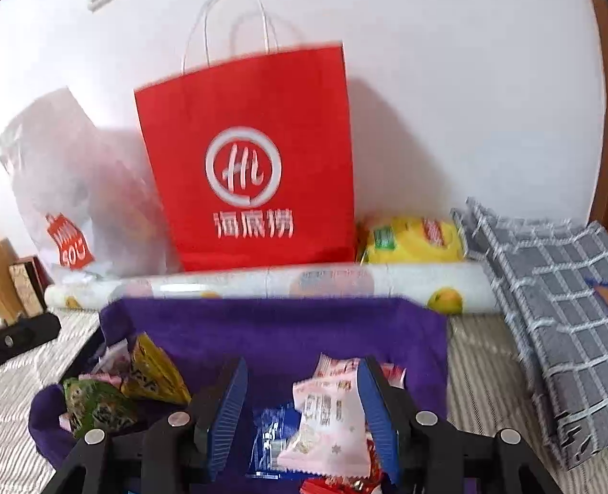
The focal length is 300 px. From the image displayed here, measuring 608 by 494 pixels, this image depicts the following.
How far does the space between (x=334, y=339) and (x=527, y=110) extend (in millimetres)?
417

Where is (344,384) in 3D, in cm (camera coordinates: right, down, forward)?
(2.8, 9.1, 18.0)

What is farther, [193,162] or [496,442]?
[193,162]

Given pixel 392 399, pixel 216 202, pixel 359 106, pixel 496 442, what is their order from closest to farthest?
pixel 496 442, pixel 392 399, pixel 216 202, pixel 359 106

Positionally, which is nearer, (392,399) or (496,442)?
(496,442)

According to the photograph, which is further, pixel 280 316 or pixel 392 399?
pixel 280 316

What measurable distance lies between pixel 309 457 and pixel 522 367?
22.3 cm

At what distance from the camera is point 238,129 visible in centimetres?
27.5

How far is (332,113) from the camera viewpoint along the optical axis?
25.1cm

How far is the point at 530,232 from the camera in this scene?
304mm

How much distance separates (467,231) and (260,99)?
0.302 metres

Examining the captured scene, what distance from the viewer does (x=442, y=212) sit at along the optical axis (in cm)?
40.2

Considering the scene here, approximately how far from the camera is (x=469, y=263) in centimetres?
29.3

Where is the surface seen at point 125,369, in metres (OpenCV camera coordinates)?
(-0.139, 0.090, 0.182)

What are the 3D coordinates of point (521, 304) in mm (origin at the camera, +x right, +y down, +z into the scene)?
(190, 43, 202)

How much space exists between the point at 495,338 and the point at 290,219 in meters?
0.254

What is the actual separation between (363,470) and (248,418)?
4.08 inches

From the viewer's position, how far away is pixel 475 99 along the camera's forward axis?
31.5 centimetres

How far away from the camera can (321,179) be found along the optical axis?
288 millimetres

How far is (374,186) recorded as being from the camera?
15.81 inches

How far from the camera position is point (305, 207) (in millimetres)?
306

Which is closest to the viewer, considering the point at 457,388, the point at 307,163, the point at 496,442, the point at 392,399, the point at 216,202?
the point at 496,442

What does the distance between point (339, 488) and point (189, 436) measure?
5.07 inches
